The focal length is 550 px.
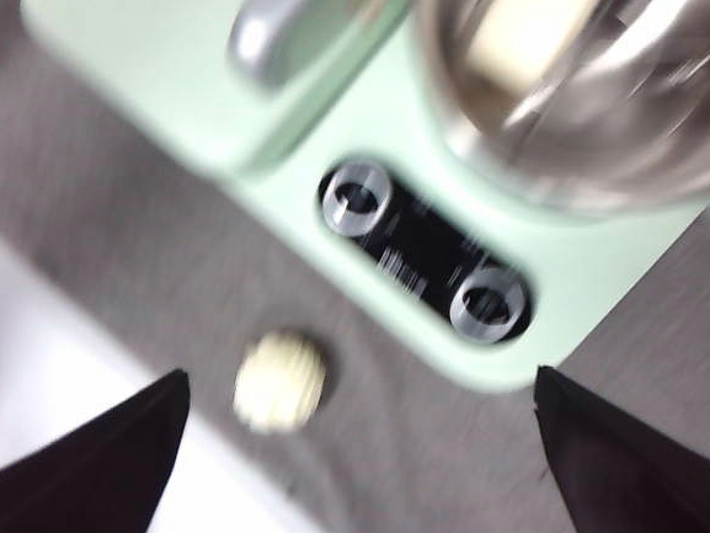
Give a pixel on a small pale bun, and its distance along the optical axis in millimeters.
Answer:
[279, 382], 340 millimeters

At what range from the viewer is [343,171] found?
0.933 ft

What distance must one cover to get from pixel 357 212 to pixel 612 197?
12.3 cm

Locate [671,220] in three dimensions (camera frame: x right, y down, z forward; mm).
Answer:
(159, -23, 278)

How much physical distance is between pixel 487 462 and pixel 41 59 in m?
0.40

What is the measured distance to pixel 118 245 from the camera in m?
0.38

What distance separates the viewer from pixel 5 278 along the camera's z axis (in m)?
0.39

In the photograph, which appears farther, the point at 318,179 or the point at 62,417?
the point at 62,417

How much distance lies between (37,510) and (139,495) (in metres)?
0.03

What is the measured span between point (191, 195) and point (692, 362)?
1.078 feet

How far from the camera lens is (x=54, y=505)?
0.08m

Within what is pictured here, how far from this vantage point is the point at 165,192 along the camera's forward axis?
1.225 ft

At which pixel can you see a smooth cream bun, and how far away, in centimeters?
(537, 15), 22.4 centimeters

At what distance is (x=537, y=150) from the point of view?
226mm

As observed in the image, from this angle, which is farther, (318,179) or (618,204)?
(318,179)

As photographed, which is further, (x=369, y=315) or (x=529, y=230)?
(x=369, y=315)

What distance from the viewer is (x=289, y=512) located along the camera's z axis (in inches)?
14.48

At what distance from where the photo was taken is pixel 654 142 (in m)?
0.22

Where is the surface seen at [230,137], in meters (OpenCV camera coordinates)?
(-0.062, -0.065, 0.277)
